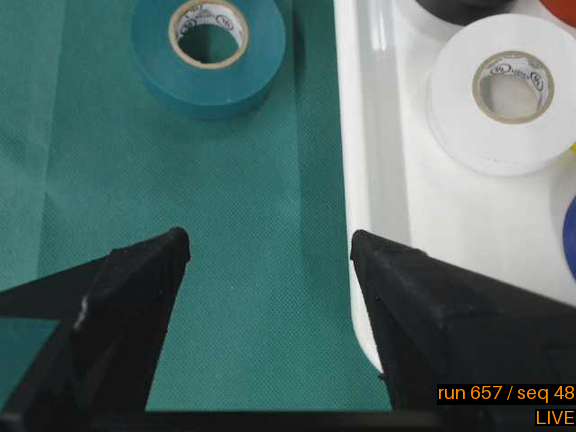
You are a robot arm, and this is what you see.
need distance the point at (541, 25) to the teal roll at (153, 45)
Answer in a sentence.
The straight-line distance between the point at (541, 25) and the teal roll at (153, 45) is 181 mm.
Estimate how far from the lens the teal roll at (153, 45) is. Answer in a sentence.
From the lens, the teal roll at (153, 45) is about 266 mm away.
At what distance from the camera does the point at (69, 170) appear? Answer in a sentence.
The distance between the lens and the point at (69, 170) is 268 mm.
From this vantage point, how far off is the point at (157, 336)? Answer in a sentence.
The image puts the point at (157, 336) at a depth of 130 mm.
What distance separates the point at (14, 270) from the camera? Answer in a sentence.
The camera sees the point at (14, 270) at a depth of 255 mm.
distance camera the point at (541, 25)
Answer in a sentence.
The point at (541, 25) appears at a camera distance of 274 mm.
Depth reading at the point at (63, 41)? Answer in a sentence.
The point at (63, 41) sits 280 mm from the camera.
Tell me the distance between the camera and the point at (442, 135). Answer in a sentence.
The estimated depth of the point at (442, 135) from the camera is 276 mm.
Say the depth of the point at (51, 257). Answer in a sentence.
Relative to the camera, the point at (51, 257) sits at a depth of 258 mm.
